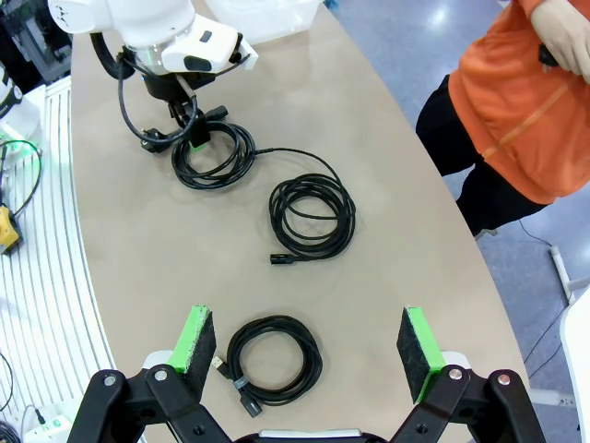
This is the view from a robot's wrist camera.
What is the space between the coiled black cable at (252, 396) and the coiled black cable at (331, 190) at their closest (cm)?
7

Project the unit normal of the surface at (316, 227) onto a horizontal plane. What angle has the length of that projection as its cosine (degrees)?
90

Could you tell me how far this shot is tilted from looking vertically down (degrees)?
20

